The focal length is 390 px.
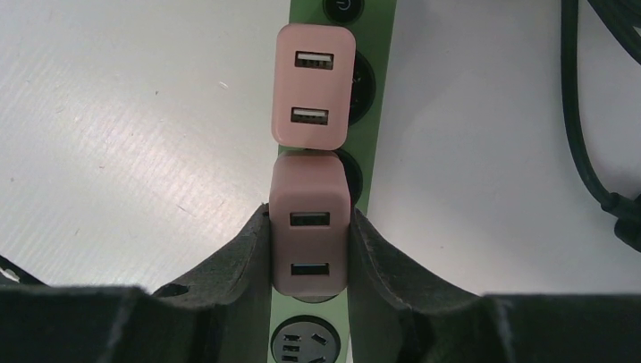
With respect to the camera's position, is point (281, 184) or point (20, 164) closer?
point (281, 184)

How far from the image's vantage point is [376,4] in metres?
0.160

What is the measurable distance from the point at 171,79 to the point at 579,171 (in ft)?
0.715

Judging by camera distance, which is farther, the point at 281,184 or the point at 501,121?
the point at 501,121

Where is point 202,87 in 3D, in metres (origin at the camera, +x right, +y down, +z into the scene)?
(-0.061, -0.049, 0.196)

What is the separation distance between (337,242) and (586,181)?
0.505ft

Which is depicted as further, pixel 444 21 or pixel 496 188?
pixel 496 188

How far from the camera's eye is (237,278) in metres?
0.083

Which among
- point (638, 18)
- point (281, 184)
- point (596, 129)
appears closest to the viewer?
point (281, 184)

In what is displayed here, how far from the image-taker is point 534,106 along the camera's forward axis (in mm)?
201

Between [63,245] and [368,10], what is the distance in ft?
0.685

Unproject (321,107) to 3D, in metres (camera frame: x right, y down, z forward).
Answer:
(0.000, -0.024, 0.127)

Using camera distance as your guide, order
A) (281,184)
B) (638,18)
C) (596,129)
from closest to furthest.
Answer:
(281,184) → (638,18) → (596,129)

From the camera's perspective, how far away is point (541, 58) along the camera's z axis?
0.194 m

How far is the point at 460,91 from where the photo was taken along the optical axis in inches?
7.80

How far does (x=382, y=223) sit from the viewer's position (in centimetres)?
21.7

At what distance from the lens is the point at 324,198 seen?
12.4 centimetres

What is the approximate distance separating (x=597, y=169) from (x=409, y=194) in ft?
0.338

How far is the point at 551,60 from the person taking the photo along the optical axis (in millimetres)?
194

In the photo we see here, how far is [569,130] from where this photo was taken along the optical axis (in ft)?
0.647

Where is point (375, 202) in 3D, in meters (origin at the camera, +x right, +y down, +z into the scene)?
(0.030, 0.011, 0.213)

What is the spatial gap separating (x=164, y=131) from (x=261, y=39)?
70 millimetres

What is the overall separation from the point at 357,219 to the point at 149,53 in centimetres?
14.1
